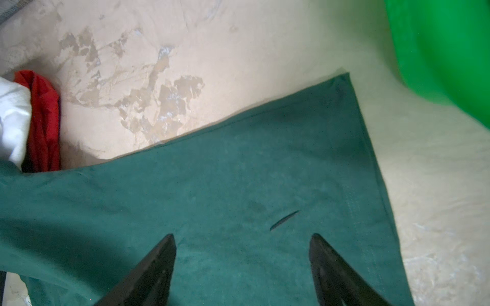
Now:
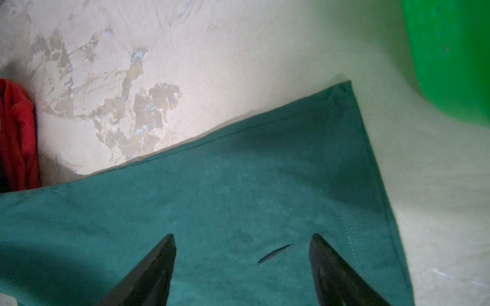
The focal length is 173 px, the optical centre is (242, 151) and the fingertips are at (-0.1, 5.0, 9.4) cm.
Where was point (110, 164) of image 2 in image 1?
[133, 148]
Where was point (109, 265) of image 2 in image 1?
[129, 241]
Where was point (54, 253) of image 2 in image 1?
[76, 230]
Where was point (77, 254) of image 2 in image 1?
[99, 231]
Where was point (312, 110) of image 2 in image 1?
[318, 96]
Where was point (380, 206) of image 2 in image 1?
[372, 173]
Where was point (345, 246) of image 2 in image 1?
[344, 208]
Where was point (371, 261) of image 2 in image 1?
[366, 220]
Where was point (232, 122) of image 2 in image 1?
[249, 108]
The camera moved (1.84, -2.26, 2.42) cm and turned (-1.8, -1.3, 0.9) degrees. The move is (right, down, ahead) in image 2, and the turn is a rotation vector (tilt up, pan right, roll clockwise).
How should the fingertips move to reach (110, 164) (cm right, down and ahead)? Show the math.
Match in image 1: (133, 148)
Lens distortion: small
Corrected for the turn = (133, 148) rotated by (1.8, 1.3, -0.9) degrees = (138, 144)
Disparity in x = 138 - 110 = 28 px
Pixels from centre = 138 - 242 = -104 px
Depth = (focal length * move right - pixels from centre * move ahead) / disparity = (173 * 1.84 - (-104) * 2.42) / 28 = (318.32 - (-251.68)) / 28 = 570 / 28 = 20.4 cm
Right of the camera = (x - centre x) * depth / focal length = (110 - 242) * 20.4 / 173 = -15.6 cm
Down from the camera = (y - centre y) * depth / focal length = (164 - 151) * 20.4 / 173 = 1.5 cm
From the fingertips = (right, down, depth) - fingertips = (-15.6, 1.5, 20.4) - (-0.1, 5.0, 9.4) = (-15.5, -3.5, 11.0) cm
Between the fingers? no
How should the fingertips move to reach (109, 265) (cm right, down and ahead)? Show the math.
Match in image 1: (129, 241)
Lens distortion: small
Corrected for the turn = (129, 241) rotated by (1.8, 1.3, -0.9) degrees = (138, 235)
Disparity in y = 235 - 265 = -30 px
Pixels from centre = 235 - 151 = 84 px
Depth = (focal length * move down - pixels from centre * move ahead) / disparity = (173 * (-2.26) - 84 * 2.42) / (-30) = (-390.98 - 203.28) / (-30) = -594.26 / (-30) = 19.8 cm
Right of the camera: about -15.3 cm
Down from the camera: about 12.2 cm
From the fingertips = (right, down, depth) - fingertips = (-15.3, 12.2, 19.8) - (-0.1, 5.0, 9.4) = (-15.2, 7.2, 10.4) cm
Between the fingers? no
